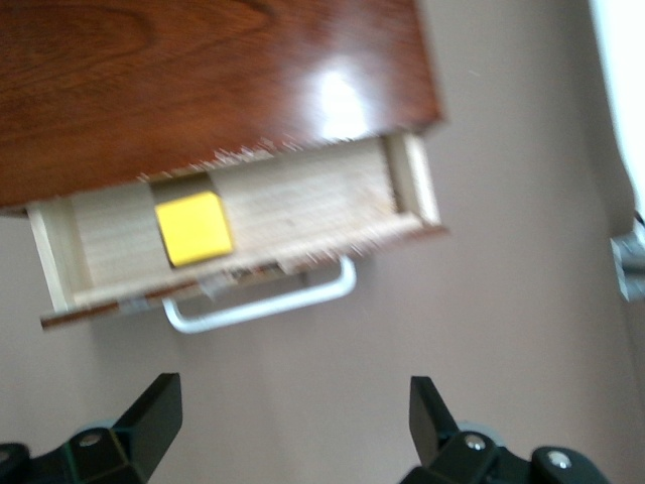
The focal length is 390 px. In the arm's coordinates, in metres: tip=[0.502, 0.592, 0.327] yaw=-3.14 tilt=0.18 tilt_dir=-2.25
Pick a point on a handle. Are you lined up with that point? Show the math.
Handle: pixel (307, 296)
Where the gripper would land: (283, 298)
Error right in the picture: about 0.018 m
Error up in the picture: about 0.017 m
Picture right, in the arm's axes = (cos(yaw), sin(yaw)) = (cos(-3.14), sin(-3.14)) = (-1.000, -0.002)
Picture up, in the arm's axes = (-sin(yaw), cos(yaw)) = (0.002, -1.000)
Move = error right * picture right + error up * picture up = 0.018 * (-1.000, -0.002) + 0.017 * (0.002, -1.000) = (-0.018, -0.017) m
Goal = tip + move = (0.502, 0.592) + (-0.018, -0.017) = (0.484, 0.575) m
Distance to move = sqrt((-0.018)^2 + (-0.017)^2) = 0.025 m
Lined up (within 0.02 m)? 0.025 >= 0.02, so no
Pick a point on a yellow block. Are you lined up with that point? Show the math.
Yellow block: pixel (194, 226)
Where the gripper would land: (283, 298)
Error right in the picture: about -0.076 m
Error up in the picture: about 0.079 m
Picture right, in the arm's axes = (cos(yaw), sin(yaw)) = (cos(-3.14), sin(-3.14)) = (-1.000, -0.002)
Picture up, in the arm's axes = (-sin(yaw), cos(yaw)) = (0.002, -1.000)
Move = error right * picture right + error up * picture up = -0.076 * (-1.000, -0.002) + 0.079 * (0.002, -1.000) = (0.076, -0.079) m
Goal = tip + move = (0.502, 0.592) + (0.076, -0.079) = (0.578, 0.513) m
Distance to move = sqrt(0.076^2 + (-0.079)^2) = 0.110 m
Lined up (within 0.02 m)? 0.110 >= 0.02, so no
